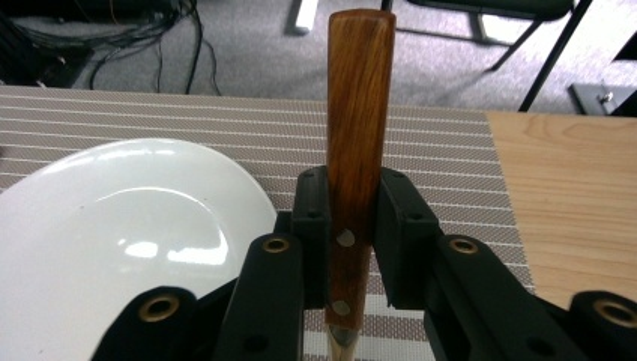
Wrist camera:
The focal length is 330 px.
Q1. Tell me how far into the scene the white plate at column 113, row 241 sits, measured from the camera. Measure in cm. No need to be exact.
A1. 20

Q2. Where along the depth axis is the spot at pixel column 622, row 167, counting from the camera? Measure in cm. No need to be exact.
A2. 24

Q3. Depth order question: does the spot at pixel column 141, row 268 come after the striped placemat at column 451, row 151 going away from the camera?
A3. No

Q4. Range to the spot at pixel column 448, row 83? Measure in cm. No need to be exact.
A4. 114

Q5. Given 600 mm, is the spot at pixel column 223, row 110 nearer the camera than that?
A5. Yes

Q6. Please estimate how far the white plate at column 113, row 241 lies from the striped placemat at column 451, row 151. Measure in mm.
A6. 240

